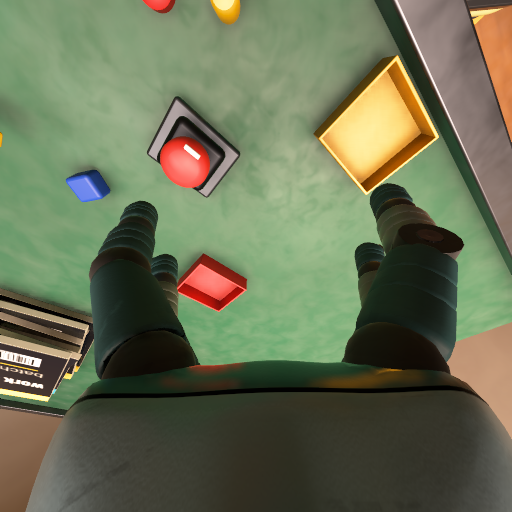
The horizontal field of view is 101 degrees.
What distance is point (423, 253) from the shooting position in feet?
0.20

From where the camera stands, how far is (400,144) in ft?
0.82

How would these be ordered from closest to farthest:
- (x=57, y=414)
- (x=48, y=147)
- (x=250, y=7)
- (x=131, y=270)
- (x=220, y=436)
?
(x=220, y=436)
(x=131, y=270)
(x=250, y=7)
(x=48, y=147)
(x=57, y=414)

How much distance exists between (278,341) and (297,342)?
50 millimetres

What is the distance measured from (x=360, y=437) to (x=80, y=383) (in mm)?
991

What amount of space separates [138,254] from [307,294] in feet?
1.27

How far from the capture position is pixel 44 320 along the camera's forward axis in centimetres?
40.7

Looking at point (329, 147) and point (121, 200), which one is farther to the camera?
point (121, 200)

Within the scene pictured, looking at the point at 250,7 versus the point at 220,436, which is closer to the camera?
the point at 220,436

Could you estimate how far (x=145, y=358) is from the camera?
4.3cm

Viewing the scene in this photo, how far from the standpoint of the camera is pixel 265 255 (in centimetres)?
35.9

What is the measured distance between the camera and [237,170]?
27.0 cm

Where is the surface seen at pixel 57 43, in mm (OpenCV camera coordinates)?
(-185, -198, 195)

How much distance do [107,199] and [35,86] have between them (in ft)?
0.41

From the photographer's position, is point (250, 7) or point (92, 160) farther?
point (92, 160)

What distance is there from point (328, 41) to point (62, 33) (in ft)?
0.80

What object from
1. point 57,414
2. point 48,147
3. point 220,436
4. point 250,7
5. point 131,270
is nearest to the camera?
point 220,436

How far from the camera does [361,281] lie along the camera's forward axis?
112mm

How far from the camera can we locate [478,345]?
1.53m

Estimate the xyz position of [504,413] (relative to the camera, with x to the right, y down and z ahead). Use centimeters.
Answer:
(153.8, 97.5, 129.9)

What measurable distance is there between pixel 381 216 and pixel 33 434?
2.36 m

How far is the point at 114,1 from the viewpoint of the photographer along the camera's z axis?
0.590ft

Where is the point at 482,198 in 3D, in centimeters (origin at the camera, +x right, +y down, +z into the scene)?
(29.4, -7.5, 27.3)
